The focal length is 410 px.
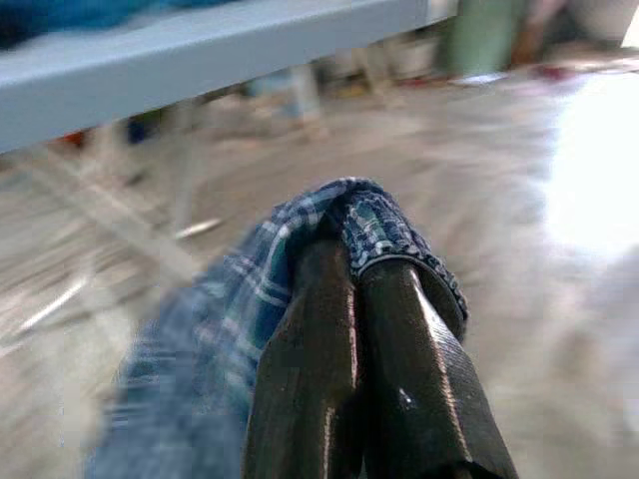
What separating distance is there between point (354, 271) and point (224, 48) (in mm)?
326

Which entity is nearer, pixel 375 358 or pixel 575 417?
pixel 375 358

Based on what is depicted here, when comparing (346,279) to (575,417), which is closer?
(346,279)

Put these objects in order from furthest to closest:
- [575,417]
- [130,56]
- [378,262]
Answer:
[575,417] > [130,56] > [378,262]

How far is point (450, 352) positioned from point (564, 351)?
103.6 centimetres

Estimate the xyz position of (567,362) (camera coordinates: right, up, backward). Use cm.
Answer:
(54.4, -27.4, -90.1)

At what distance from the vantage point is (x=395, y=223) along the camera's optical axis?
3.66 inches

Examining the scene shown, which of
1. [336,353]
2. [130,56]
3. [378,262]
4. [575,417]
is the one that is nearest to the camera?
[336,353]

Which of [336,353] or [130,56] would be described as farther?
[130,56]

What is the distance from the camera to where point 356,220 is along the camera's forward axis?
3.75 inches

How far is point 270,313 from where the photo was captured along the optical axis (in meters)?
0.09

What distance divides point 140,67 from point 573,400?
972mm

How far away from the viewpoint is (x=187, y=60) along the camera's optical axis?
328 millimetres

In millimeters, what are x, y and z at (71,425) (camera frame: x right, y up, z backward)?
(-532, -394, -858)

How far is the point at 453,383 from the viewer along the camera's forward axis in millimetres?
57

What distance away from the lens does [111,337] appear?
1000 millimetres

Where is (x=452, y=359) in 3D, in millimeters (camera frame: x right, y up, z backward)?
(19, -18, -60)

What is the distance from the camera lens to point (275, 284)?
9.4cm

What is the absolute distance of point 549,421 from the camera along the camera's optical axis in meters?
0.82

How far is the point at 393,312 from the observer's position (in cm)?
6.6

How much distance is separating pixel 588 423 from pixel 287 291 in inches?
38.24

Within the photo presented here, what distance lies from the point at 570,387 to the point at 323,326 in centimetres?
100.5

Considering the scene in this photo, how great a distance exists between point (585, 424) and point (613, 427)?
0.172 feet
